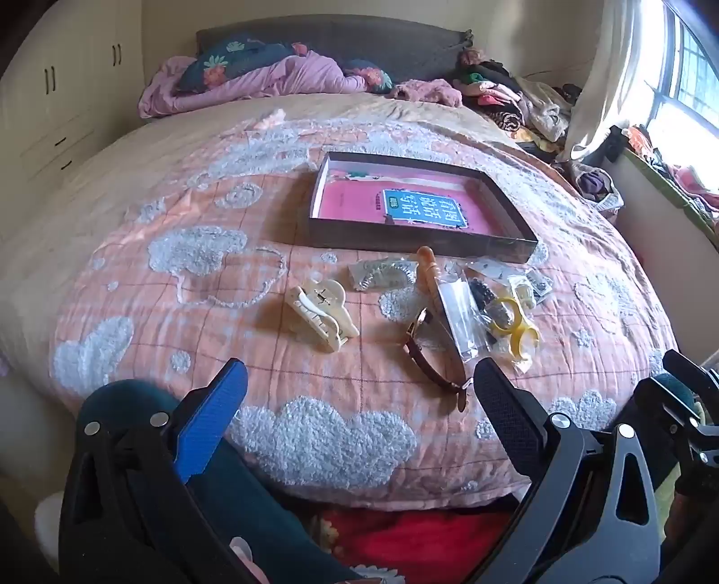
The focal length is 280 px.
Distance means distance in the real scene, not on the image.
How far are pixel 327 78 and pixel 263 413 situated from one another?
5.223 ft

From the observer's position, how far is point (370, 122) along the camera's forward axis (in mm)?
745

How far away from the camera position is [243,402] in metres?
0.202

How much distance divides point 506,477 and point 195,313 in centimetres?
35.9

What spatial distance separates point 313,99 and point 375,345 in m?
1.275

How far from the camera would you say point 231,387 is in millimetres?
92

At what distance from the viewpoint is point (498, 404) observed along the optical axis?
8.6 cm

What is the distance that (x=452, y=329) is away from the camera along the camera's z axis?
9.76 inches

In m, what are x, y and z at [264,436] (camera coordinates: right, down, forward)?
(-0.077, 0.122, 0.193)

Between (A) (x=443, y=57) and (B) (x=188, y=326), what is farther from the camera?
(A) (x=443, y=57)

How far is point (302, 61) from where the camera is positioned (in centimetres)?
111.6

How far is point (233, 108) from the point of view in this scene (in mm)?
1019

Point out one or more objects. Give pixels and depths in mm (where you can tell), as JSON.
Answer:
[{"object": "pink book", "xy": [403, 207], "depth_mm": 392}, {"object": "brown-strapped watch", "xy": [433, 354], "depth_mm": 243}, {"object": "clear plastic bag", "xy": [459, 315]}, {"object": "rumpled purple blanket", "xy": [270, 81], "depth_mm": 1143}, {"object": "shallow dark tray", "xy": [517, 249], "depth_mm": 322}, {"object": "quilt", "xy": [315, 441], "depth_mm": 198}]

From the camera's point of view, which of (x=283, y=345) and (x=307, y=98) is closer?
(x=283, y=345)

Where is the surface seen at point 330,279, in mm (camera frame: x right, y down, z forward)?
(-29, -8, 290)

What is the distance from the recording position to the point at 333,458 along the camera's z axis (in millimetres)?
196

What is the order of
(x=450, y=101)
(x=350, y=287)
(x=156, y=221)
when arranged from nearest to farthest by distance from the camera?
1. (x=350, y=287)
2. (x=156, y=221)
3. (x=450, y=101)

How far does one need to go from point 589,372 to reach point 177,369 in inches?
17.31
